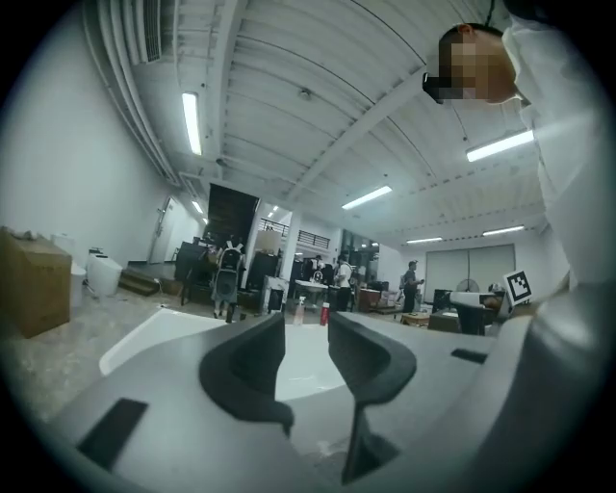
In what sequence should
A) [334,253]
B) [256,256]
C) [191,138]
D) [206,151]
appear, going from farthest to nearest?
1. [334,253]
2. [256,256]
3. [206,151]
4. [191,138]

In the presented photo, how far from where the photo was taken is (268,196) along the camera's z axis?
342.6 cm

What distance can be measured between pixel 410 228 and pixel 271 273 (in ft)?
14.678

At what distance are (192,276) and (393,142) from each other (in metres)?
4.063

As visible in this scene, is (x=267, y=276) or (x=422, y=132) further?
(x=267, y=276)

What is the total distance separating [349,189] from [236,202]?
2.909 metres

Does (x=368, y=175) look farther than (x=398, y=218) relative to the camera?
No

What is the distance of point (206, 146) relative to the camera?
2.040 meters

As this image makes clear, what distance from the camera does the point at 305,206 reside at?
384.9cm

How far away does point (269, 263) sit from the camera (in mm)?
3420

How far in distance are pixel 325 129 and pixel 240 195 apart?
2748 mm

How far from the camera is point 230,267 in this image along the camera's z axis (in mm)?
2131

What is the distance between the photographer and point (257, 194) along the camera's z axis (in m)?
3.336

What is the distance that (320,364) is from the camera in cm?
65.6

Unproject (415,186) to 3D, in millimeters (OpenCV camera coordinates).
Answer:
(2090, -1062, 2292)

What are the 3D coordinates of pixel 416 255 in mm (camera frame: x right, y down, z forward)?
(4284, 533, 4837)

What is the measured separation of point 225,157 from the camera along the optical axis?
6.968 ft
